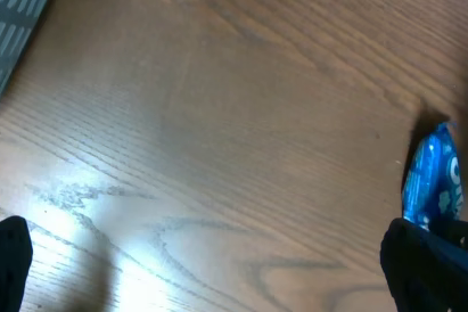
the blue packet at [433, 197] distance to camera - 383mm
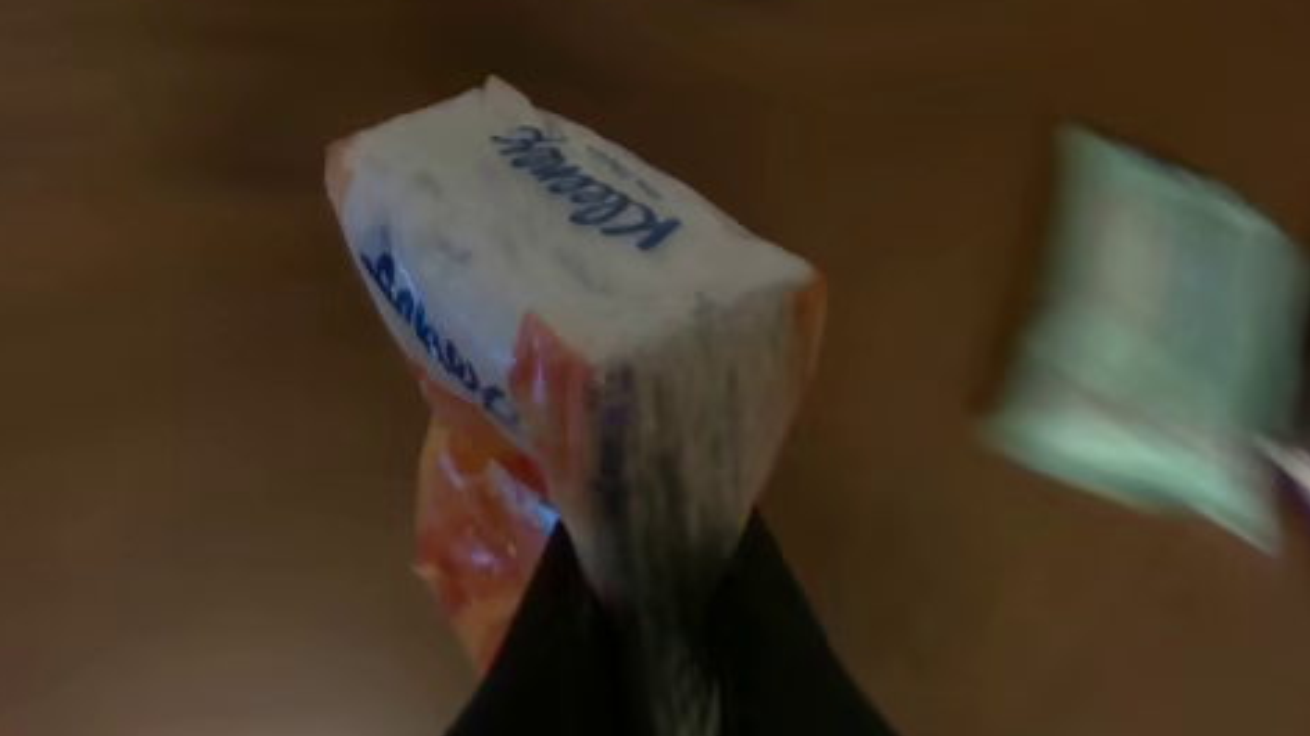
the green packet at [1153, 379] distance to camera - 329mm
